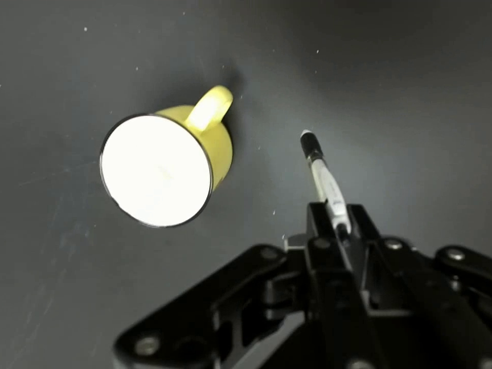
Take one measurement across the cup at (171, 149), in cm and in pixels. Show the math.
True span ≈ 8.9 cm
Edges: (158, 111), (195, 217)
Span in the image = √((195 − 158)² + (217 − 111)²) = 112 px
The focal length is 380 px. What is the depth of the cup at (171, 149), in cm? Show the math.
Depth = focal length × true span / span in the image = 380 × 8.9 / 112 = 30.2 cm
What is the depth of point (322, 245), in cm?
12.8
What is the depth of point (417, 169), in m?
0.354
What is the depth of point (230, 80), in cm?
35.3
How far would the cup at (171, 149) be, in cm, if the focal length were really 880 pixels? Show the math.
Depth = focal length × true span / span in the image = 880 × 8.9 / 112 = 69.9 cm
